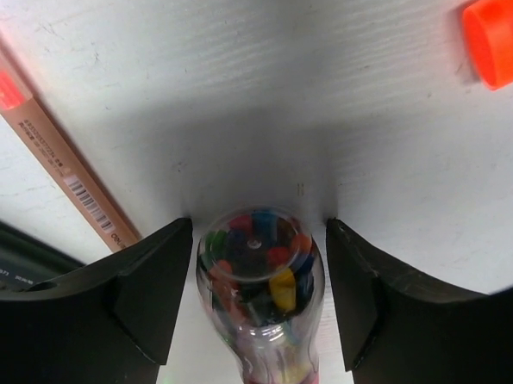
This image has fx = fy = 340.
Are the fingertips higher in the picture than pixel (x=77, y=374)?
Yes.
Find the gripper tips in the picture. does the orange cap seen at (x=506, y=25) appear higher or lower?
Higher.
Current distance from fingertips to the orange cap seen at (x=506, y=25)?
109 millimeters.
